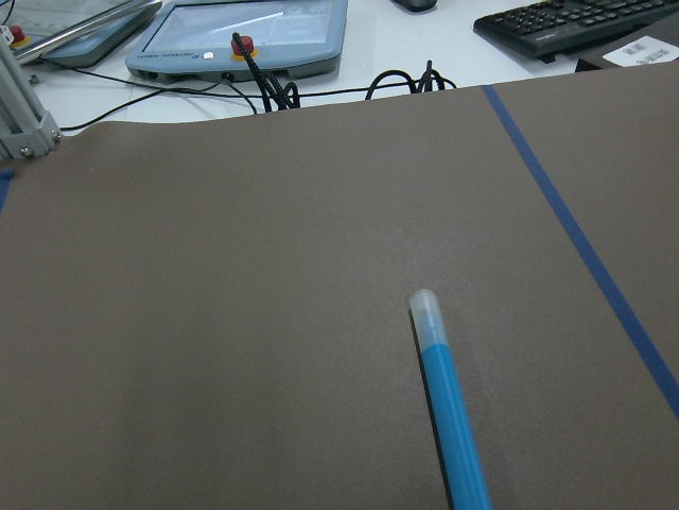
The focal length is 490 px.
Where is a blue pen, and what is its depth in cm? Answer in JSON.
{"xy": [465, 478], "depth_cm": 21.1}
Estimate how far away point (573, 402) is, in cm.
24.1
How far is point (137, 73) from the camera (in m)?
0.682
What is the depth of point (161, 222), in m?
0.346
